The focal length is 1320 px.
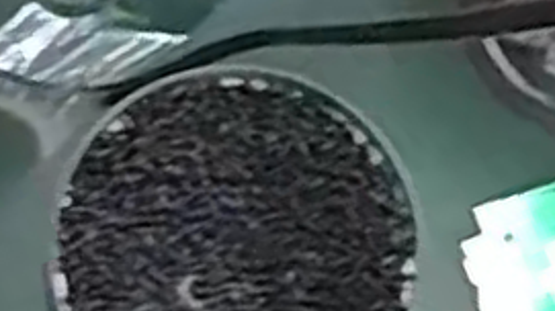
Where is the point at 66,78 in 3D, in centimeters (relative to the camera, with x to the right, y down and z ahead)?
(-7.0, -2.5, 43.3)

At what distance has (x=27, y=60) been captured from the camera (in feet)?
1.43

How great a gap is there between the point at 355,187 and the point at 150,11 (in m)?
0.10

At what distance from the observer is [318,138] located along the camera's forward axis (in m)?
0.42

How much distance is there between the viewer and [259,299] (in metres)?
0.40

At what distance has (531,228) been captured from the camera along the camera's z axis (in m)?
0.43

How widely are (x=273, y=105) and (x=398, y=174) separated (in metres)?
0.05

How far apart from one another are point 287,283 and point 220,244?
0.95 inches

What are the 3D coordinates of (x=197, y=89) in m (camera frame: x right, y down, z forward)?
(-0.025, -0.021, 0.420)

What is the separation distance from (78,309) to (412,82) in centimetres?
13.3

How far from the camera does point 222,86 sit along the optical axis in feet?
1.38

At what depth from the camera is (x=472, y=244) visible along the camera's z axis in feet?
1.41

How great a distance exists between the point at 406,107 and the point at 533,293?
73 mm

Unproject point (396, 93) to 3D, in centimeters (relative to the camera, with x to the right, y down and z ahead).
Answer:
(3.9, -2.1, 44.0)

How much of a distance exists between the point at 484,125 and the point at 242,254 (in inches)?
3.75

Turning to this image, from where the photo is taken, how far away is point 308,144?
0.42 meters

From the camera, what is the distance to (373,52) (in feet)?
1.44

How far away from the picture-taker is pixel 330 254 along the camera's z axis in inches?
16.03
